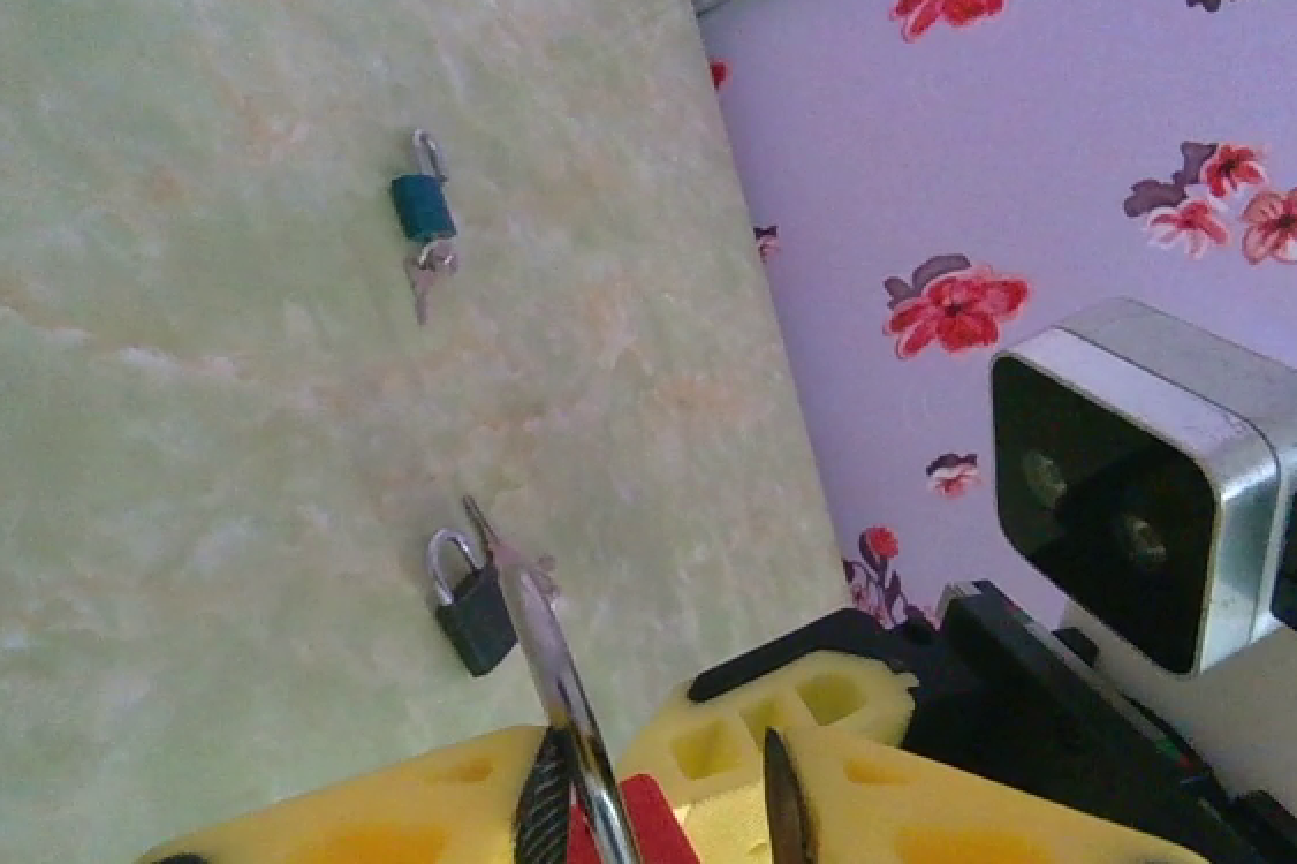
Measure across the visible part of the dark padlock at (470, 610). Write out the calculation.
Physical span ≈ 5.3 cm
Opposite edges: (447, 531), (489, 670)
Apparent span = sqrt((489 - 447)^2 + (670 - 531)^2) = 145 px
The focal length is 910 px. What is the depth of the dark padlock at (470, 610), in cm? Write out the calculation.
Distance = focal length * physical span / apparent span = 910 * 5.3 / 145 = 33.3 cm
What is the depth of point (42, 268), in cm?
23.0
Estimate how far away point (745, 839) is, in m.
0.151
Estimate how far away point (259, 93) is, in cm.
31.5
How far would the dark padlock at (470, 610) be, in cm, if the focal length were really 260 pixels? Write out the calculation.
Distance = focal length * physical span / apparent span = 260 * 5.3 / 145 = 9.5 cm
